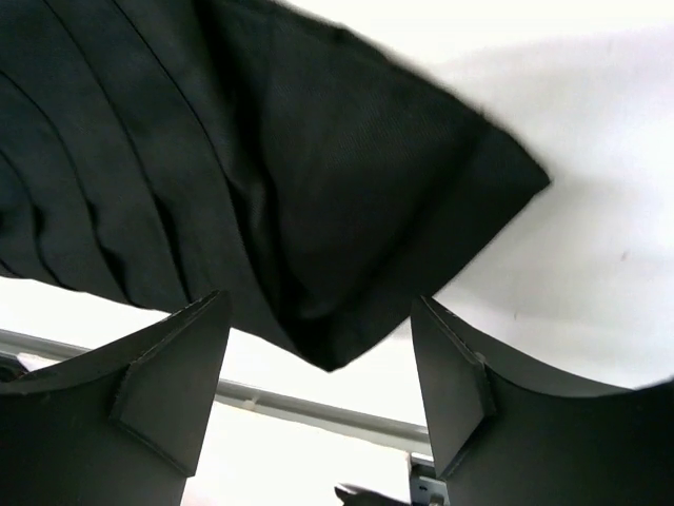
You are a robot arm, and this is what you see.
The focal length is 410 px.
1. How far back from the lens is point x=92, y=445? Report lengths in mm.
69 mm
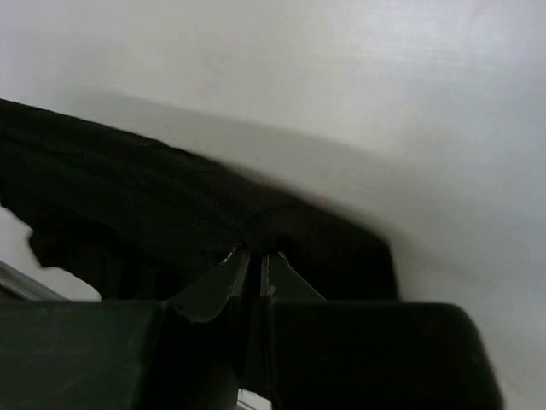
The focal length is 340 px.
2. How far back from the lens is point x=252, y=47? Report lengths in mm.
297 mm
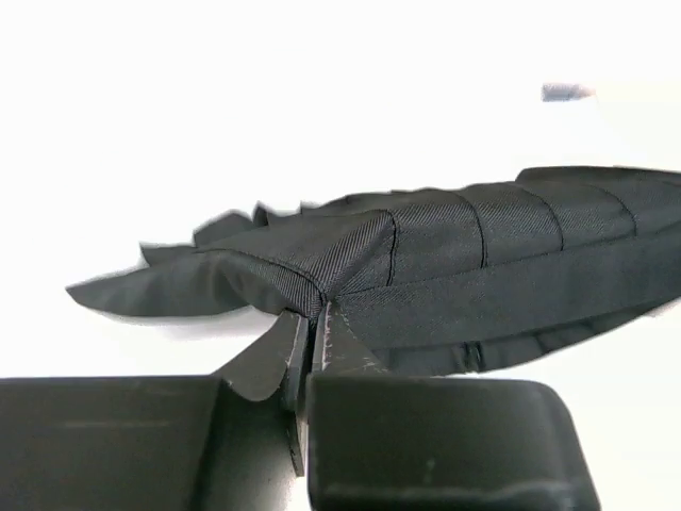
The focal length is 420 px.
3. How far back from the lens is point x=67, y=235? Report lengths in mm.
375 mm
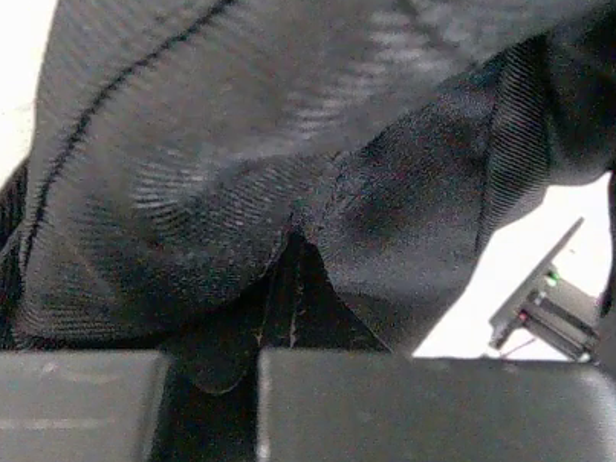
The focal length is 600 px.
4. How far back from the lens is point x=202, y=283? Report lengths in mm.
96 mm
